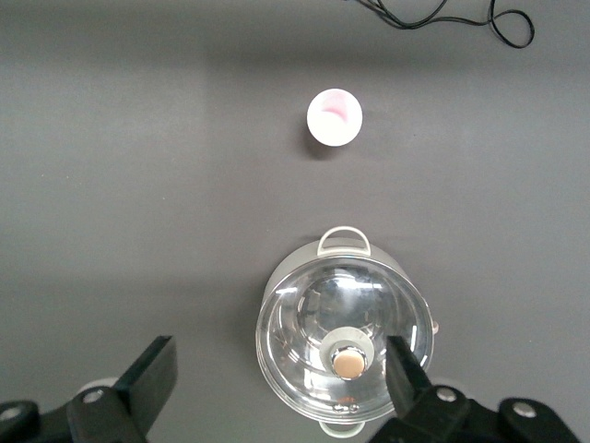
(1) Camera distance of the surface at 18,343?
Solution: About 626 mm.
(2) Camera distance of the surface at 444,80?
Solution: About 564 mm.
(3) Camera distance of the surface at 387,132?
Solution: About 575 mm.
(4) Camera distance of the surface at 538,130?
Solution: About 570 mm.
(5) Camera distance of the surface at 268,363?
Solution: About 488 mm.
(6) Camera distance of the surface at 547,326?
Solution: About 612 mm.
